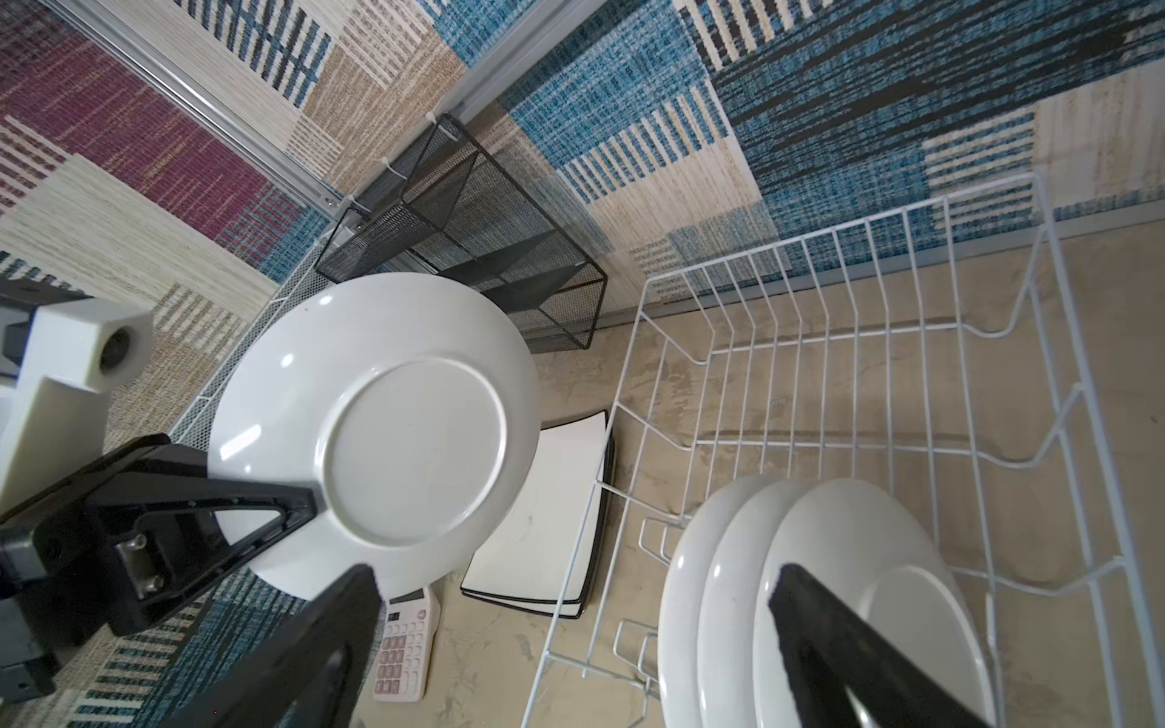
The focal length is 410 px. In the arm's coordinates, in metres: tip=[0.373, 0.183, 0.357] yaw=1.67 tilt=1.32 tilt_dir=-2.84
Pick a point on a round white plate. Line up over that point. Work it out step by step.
Round white plate: pixel (378, 403)
Where the gripper would land: (878, 723)
Offset right in the image ~ -0.127 m
Offset up in the image ~ 0.112 m
Image right, in the arm's axes = (cos(yaw), sin(yaw)) = (cos(1.67), sin(1.67)) = (-0.099, 0.995)
Image up, in the arm's axes = (-sin(yaw), cos(yaw)) = (-0.995, -0.099)
Move = offset right * image right + offset up * image up = -0.127 * (-0.099, 0.995) + 0.112 * (-0.995, -0.099) = (-0.099, -0.137) m
Target = tip + move = (0.373, 0.183) + (-0.099, -0.137) = (0.274, 0.046) m
Distance to move = sqrt((-0.099)**2 + (-0.137)**2) = 0.169 m
Lined up before moving (within 0.02 m)? 0.169 >= 0.02, so no
